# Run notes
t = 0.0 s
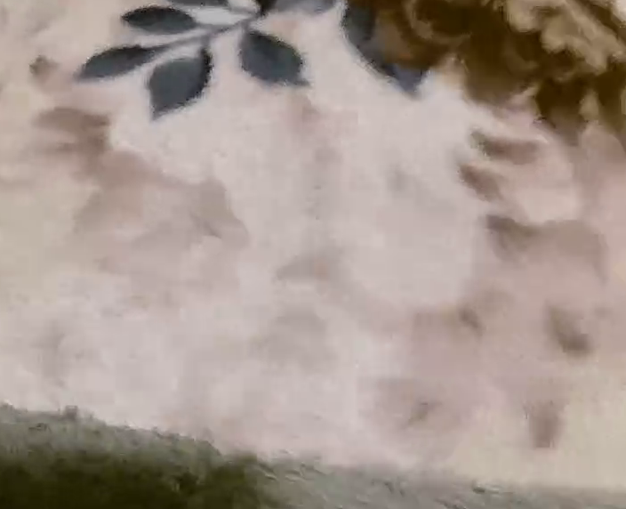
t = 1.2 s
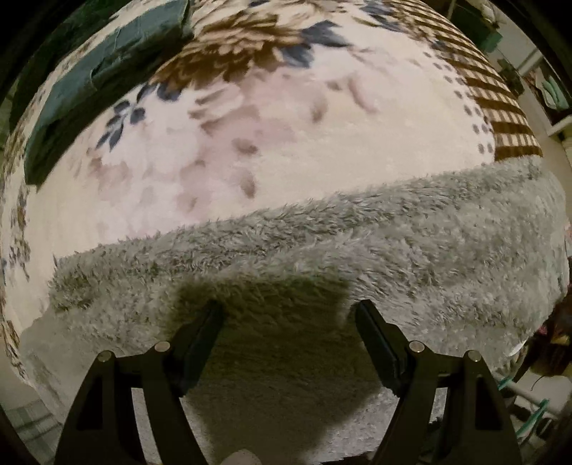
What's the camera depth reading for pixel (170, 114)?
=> 17.4 cm from the camera.
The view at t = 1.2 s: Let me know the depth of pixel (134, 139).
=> Its depth is about 17.7 cm.
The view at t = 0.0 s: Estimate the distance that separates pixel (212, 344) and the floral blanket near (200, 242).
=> Estimated: 4.2 cm.
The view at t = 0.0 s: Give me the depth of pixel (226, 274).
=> The depth is 21.4 cm.
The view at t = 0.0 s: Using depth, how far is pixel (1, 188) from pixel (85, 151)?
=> Estimated: 4.1 cm.
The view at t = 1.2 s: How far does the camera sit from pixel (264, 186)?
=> Close to 15.7 cm.
